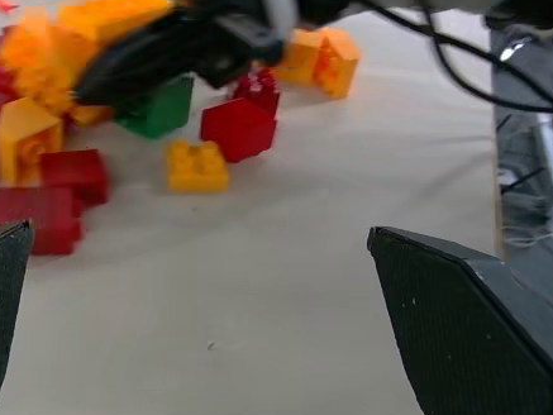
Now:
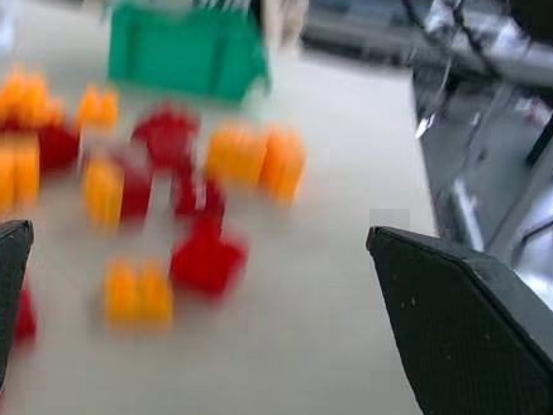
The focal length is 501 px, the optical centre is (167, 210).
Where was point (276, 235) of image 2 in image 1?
[326, 129]
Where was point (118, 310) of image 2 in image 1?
[176, 182]
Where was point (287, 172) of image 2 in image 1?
[341, 71]
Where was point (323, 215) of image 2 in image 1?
[375, 113]
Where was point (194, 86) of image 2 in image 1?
out of view
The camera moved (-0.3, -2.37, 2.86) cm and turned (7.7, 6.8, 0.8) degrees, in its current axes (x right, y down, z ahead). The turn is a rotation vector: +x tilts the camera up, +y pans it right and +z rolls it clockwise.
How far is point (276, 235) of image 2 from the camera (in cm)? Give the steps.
In image 1: (326, 129)
Lens distortion: small
With the camera's turn undone = (326, 129) rotated by (-7.7, -6.8, -0.8) degrees = (260, 197)
Shift in y = 197 − 235 = -38 px
Pixels from centre = 197 − 210 = -13 px
Depth = (focal length × move down − pixels from centre × move ahead) / shift = (501 × (-2.37) − (-13) × 2.86) / (-38) = (-1187.37 − (-37.18)) / (-38) = -1150.19 / (-38) = 30.3 cm
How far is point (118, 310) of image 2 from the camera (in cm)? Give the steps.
In image 1: (176, 182)
Lens distortion: small
With the camera's turn undone = (176, 182) rotated by (-7.7, -6.8, -0.8) degrees = (116, 250)
Shift in y = 250 − 310 = -60 px
Pixels from centre = 250 − 210 = 40 px
Depth = (focal length × move down − pixels from centre × move ahead) / shift = (501 × (-2.37) − 40 × 2.86) / (-60) = (-1187.37 − 114.4) / (-60) = -1301.77 / (-60) = 21.7 cm
